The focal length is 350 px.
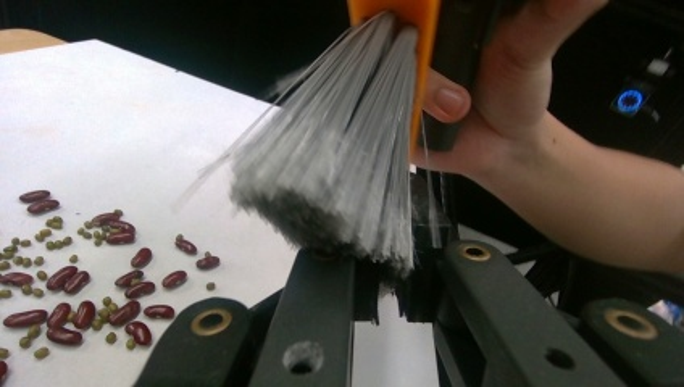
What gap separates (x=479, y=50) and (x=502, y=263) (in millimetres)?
118

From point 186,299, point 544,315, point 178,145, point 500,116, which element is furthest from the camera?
point 178,145

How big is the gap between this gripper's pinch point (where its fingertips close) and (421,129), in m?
0.084

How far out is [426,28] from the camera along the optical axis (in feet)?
0.356

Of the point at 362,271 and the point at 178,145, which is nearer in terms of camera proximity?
the point at 362,271

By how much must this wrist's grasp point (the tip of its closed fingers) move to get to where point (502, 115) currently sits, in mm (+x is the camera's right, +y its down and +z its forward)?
(72, -42, 66)

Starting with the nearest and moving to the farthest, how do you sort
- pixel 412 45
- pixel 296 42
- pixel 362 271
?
pixel 362 271, pixel 412 45, pixel 296 42

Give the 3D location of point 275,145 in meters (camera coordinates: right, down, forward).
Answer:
(-0.014, -0.010, 0.074)

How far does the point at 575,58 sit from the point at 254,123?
0.742 meters

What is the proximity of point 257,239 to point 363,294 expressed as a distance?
0.211m

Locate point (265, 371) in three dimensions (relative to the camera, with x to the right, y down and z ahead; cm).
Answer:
(-1.1, 2.5, 4.8)

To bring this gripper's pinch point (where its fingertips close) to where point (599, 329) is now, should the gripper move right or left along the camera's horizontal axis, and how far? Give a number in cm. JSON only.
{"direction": "right", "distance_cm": 3.2}

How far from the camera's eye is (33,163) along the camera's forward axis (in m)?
0.267

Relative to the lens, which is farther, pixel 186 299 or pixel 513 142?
pixel 186 299

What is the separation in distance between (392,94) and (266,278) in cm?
19.8

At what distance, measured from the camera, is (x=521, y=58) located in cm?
15.0

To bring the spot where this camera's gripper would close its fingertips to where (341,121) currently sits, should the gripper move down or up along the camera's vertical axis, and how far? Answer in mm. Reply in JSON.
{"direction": "up", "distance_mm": 18}

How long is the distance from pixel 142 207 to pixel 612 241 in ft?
1.150

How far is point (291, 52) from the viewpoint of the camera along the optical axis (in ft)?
2.722

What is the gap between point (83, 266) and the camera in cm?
21.0

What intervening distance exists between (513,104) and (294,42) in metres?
0.743

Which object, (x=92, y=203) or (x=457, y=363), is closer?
(x=457, y=363)

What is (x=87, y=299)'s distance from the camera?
196mm

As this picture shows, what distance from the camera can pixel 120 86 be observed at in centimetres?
41.5

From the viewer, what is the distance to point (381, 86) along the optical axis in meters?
0.084

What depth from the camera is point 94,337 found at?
181 millimetres

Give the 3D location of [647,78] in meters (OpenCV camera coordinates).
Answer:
(0.671, -0.253, 0.762)
